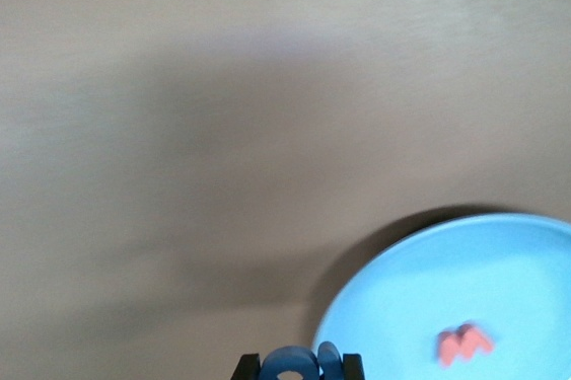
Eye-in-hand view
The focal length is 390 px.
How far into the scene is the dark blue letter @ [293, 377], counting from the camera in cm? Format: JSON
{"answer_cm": 15.8}
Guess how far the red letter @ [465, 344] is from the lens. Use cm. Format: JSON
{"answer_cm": 24.7}
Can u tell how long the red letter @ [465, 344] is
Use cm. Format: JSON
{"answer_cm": 3.2}
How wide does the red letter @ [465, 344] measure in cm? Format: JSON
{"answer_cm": 2.2}
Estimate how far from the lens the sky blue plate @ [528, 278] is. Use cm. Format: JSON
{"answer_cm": 23.4}
